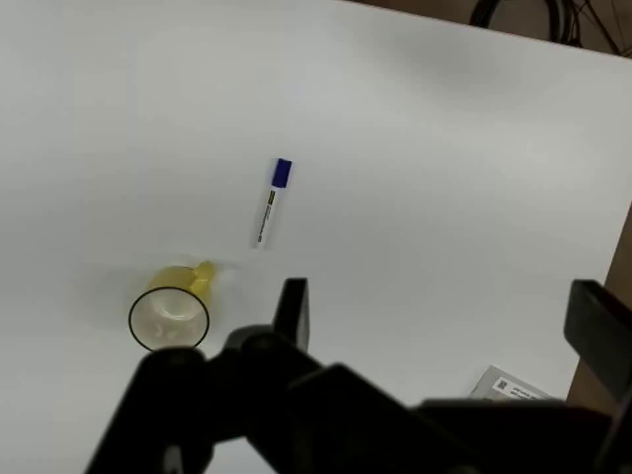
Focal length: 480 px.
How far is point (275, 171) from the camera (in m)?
0.65
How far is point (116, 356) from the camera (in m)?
0.70
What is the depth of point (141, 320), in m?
0.62
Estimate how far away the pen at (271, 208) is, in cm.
67.5
